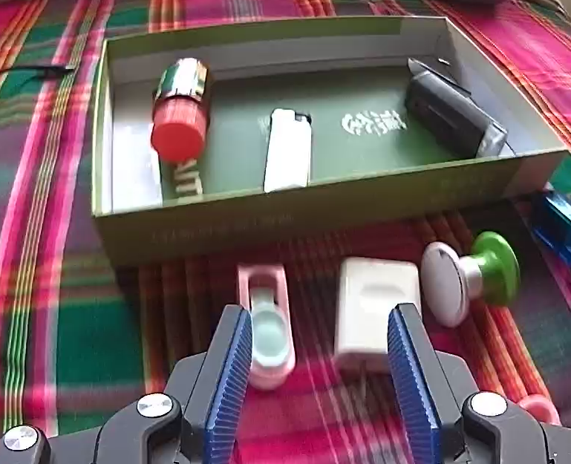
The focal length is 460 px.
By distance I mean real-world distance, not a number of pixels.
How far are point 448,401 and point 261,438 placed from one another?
0.093 meters

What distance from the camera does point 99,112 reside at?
207mm

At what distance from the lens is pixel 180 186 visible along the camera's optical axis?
0.722ft

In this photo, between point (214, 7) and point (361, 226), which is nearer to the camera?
point (361, 226)

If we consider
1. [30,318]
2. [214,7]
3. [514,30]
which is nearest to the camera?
[30,318]

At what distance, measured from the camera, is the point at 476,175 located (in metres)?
0.207

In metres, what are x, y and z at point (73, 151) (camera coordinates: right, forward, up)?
(-0.120, 0.236, 0.044)

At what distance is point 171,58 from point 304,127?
0.341ft

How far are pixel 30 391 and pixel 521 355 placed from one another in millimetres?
205

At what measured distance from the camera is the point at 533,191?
0.780 ft

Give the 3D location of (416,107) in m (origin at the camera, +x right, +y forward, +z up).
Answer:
(0.078, 0.259, 0.074)

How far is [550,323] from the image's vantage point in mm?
187

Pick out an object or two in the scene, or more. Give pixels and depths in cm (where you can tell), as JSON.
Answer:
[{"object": "white lighter", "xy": [286, 148], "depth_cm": 22.8}, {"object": "half-filled green box", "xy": [317, 206], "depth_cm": 19.2}, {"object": "white adapter", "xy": [377, 306]}, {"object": "white-and-green knob", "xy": [469, 280], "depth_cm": 16.9}, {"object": "pink case", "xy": [266, 327], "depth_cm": 15.8}, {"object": "red-capped bottle", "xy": [180, 110], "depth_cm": 21.4}]

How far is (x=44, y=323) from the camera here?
0.172 m

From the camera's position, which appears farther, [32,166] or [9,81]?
[9,81]

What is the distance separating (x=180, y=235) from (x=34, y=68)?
7.86 inches

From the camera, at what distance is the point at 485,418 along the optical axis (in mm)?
72

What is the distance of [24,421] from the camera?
5.73 inches
